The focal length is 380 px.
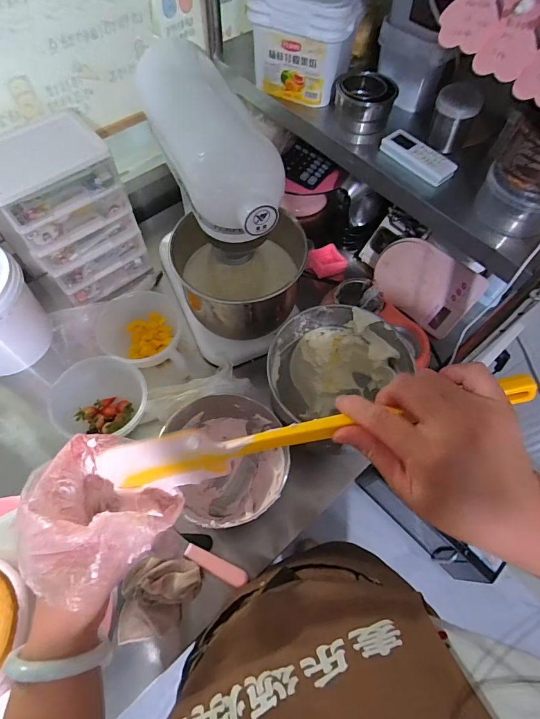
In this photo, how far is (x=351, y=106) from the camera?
64.5 cm

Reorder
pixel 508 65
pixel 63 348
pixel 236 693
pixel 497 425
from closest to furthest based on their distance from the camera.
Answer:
1. pixel 497 425
2. pixel 236 693
3. pixel 508 65
4. pixel 63 348

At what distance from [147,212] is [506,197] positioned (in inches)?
29.59

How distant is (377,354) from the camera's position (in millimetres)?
645

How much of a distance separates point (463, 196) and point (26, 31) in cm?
77.7

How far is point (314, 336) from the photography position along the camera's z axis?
0.69 m

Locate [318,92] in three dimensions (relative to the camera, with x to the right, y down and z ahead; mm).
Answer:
(85, -470, 670)

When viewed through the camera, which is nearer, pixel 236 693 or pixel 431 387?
pixel 431 387

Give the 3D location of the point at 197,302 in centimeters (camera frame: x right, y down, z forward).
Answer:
(-13.1, -10.2, 68.5)

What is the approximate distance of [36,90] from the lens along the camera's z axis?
667 millimetres

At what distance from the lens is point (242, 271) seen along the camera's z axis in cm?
72.0

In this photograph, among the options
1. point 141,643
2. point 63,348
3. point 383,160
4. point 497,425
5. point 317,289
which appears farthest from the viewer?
point 317,289

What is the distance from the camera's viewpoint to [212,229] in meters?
0.55

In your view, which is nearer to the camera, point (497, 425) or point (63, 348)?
point (497, 425)

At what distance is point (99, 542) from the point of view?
306 millimetres

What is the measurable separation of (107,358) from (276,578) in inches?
18.23

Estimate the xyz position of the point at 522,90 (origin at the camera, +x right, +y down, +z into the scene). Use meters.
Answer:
(0.272, -0.290, 0.410)

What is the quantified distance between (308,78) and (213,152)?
318 millimetres

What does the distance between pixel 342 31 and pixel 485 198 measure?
34.4 centimetres

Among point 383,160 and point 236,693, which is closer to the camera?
point 236,693

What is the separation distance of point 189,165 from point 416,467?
0.45 m

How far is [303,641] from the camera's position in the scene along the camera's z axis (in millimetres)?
319

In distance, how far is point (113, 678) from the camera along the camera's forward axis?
539 mm
